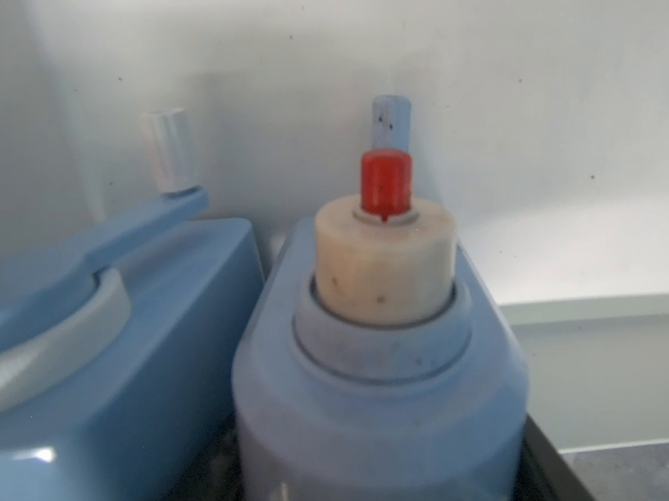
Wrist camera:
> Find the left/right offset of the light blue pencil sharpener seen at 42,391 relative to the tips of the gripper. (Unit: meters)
0.053 m left.
